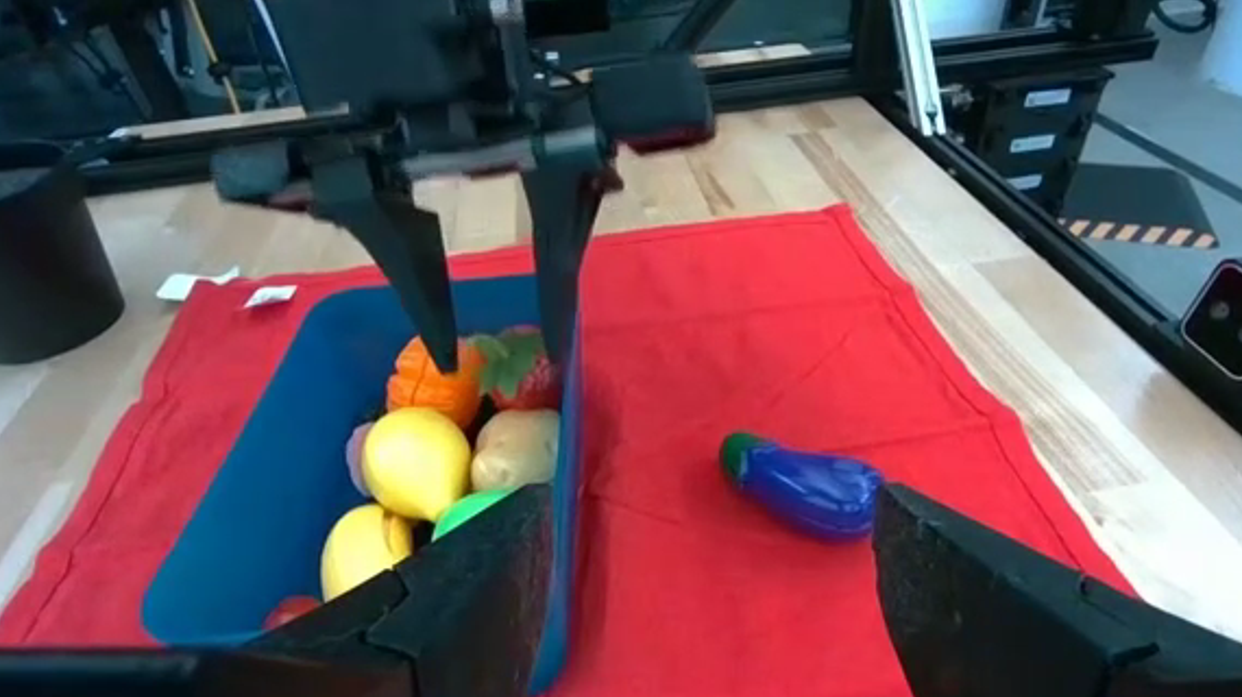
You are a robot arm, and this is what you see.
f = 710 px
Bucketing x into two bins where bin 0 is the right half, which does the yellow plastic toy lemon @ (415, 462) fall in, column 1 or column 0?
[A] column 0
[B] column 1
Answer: [B]
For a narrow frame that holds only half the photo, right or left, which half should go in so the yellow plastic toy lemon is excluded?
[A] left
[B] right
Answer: [B]
